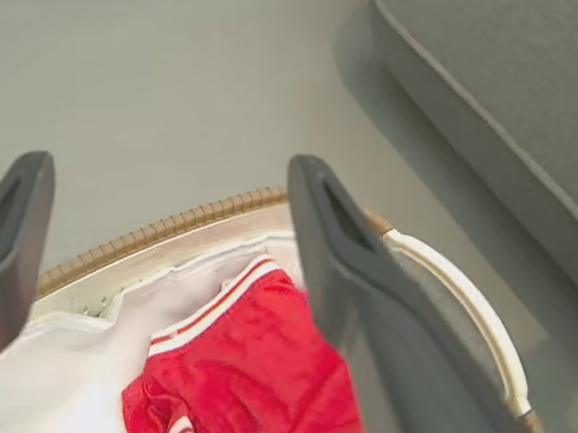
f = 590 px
For the surface at (250, 325) versus the surface at (421, 151), closer to the camera is the surface at (250, 325).
The red garment seen at (273, 396) is at a depth of 360 millimetres.
Depth-wise, of the surface at (283, 371) and the surface at (52, 298), the nearer is the surface at (52, 298).
From the viewpoint of this photo, the surface at (539, 227) is 537 millimetres away.
